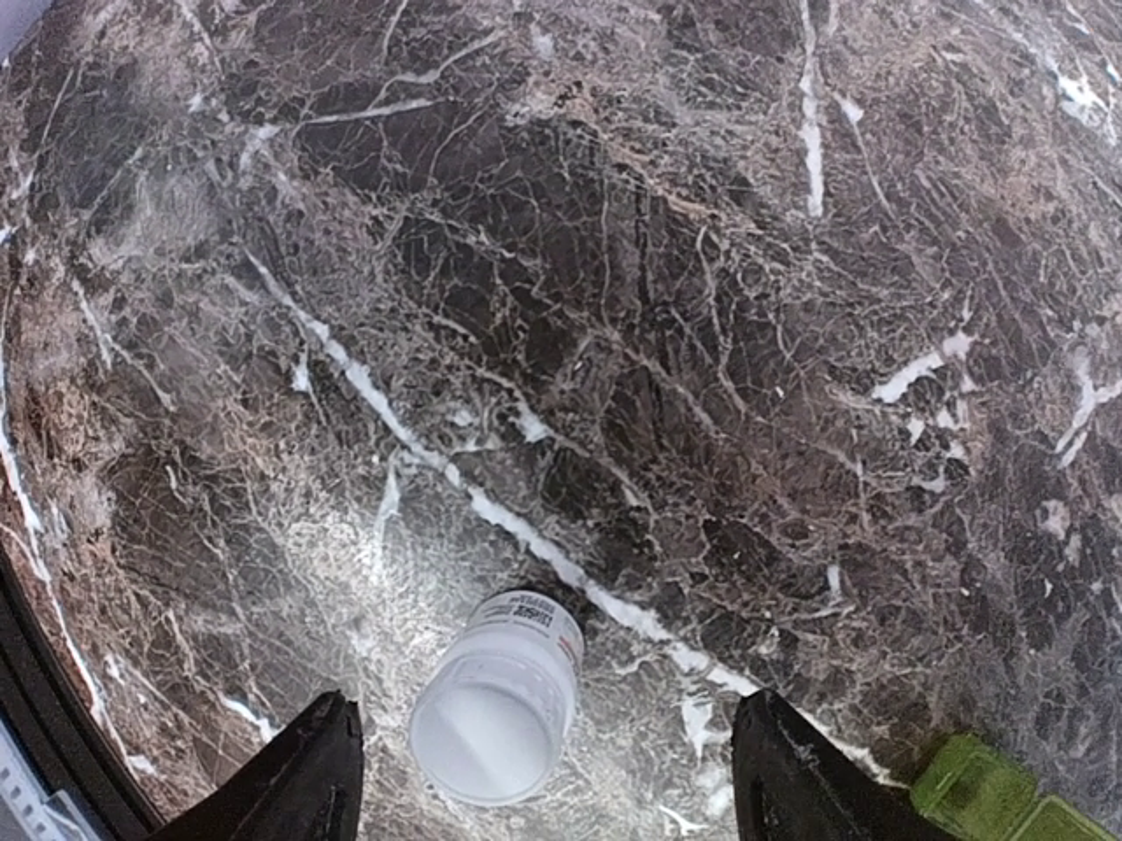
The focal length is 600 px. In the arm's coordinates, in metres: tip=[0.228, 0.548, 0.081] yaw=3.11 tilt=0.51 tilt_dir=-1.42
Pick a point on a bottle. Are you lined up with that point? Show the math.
Bottle: pixel (500, 696)
Where the gripper would land: (552, 703)
Offset right in the picture ≈ -0.009 m
Offset up in the picture ≈ 0.003 m
Picture right, in the arm's axes = (cos(yaw), sin(yaw)) = (cos(3.11), sin(3.11)) = (-1.000, 0.032)
Picture up, in the arm's axes = (-sin(yaw), cos(yaw)) = (-0.032, -1.000)
Move = offset right · picture right + offset up · picture up = -0.009 · (-1.000, 0.032) + 0.003 · (-0.032, -1.000) = (0.009, -0.003) m
New position = tip + move = (0.228, 0.548) + (0.009, -0.003) = (0.237, 0.545) m
Distance to move = √(0.009² + (-0.003)²) = 0.009 m
Lined up (within 0.02 m)? 0.009 < 0.02, so yes
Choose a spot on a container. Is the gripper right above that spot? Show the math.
Container: pixel (993, 798)
Where the gripper would land: (552, 703)
Offset right in the picture ≈ 0.138 m
Offset up in the picture ≈ -0.067 m
Picture right, in the arm's axes = (cos(yaw), sin(yaw)) = (cos(3.11), sin(3.11)) = (-1.000, 0.032)
Picture up, in the arm's axes = (-sin(yaw), cos(yaw)) = (-0.032, -1.000)
Move = offset right · picture right + offset up · picture up = 0.138 · (-1.000, 0.032) + (-0.067) · (-0.032, -1.000) = (-0.136, 0.071) m
New position = tip + move = (0.228, 0.548) + (-0.136, 0.071) = (0.092, 0.619) m
Distance to move = √((-0.136)² + 0.071²) = 0.153 m
Lined up (within 0.02 m)? 0.153 ≥ 0.02, so no
